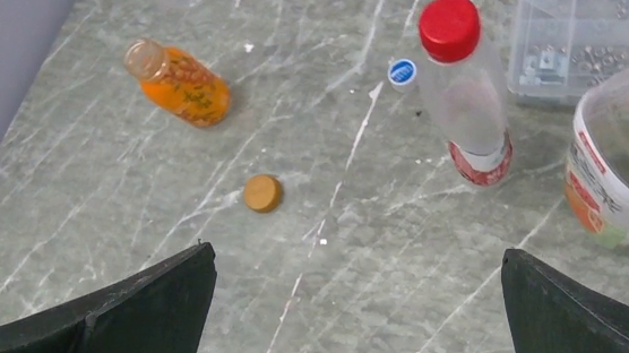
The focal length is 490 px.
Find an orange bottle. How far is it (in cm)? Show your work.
Pixel: (183, 87)
Edges: (130, 47), (222, 117)
Size in the image = sqrt((222 - 130)^2 + (117 - 47)^2) = 116 px
Real size ≈ 11.6 cm
Distance from the camera = focal length * real size / size in the image = 490 * 11.6 / 116 = 49.0 cm
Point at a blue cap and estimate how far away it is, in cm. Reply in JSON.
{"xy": [403, 67], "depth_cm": 49.7}
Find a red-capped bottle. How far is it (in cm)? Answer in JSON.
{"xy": [459, 70], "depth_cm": 27.2}
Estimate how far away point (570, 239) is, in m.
0.422
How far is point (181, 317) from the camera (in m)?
0.126
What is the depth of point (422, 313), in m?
0.442
